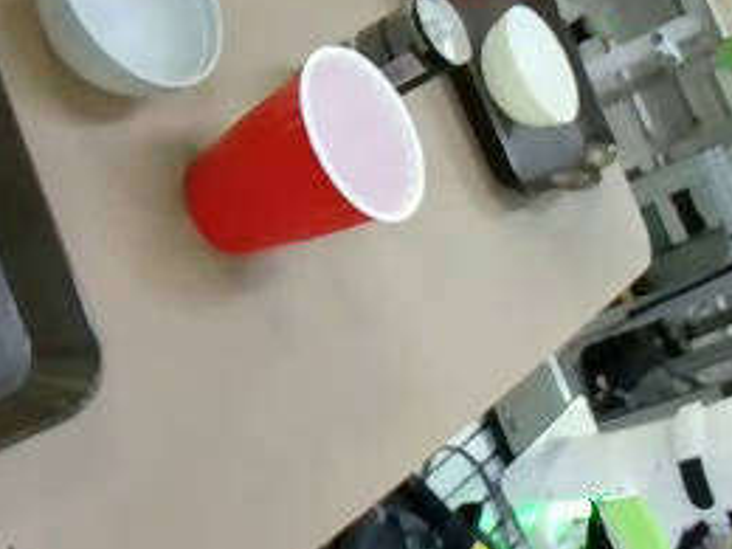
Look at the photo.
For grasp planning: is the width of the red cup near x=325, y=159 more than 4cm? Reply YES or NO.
YES.
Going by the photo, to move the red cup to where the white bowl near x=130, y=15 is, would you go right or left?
Left.
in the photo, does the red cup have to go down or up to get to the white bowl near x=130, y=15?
Up.
